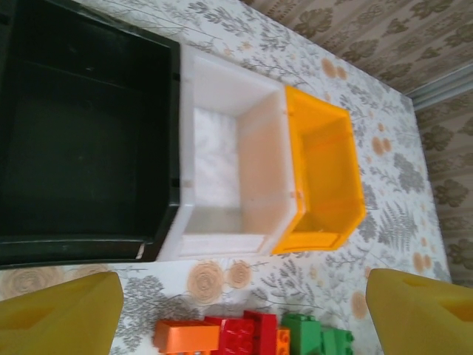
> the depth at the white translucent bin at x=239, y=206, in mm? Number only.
337
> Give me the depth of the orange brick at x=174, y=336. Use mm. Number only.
231
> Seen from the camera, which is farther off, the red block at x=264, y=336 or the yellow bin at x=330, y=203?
yellow bin
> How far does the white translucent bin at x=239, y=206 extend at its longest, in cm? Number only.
18.3
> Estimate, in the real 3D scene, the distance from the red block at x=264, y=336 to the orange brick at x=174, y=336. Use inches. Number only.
3.8
